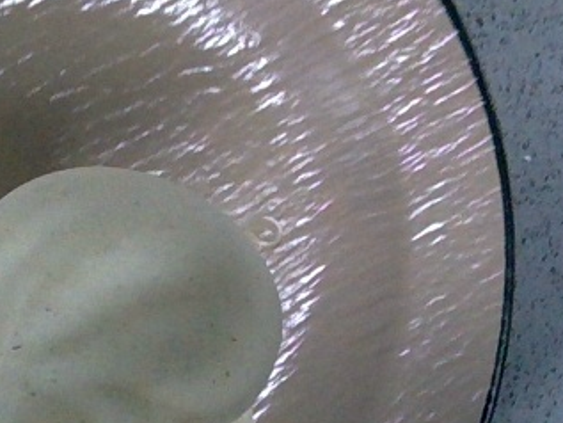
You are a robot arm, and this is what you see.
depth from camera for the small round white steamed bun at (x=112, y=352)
0.074 m
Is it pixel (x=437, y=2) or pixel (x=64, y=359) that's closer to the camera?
pixel (x=64, y=359)
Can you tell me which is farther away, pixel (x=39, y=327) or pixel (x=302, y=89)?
pixel (x=302, y=89)
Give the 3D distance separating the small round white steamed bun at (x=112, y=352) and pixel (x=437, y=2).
0.139 m
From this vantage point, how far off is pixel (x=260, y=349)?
0.083 m
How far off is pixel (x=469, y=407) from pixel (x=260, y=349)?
0.126 m
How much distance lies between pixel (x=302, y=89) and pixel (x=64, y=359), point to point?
0.122 m
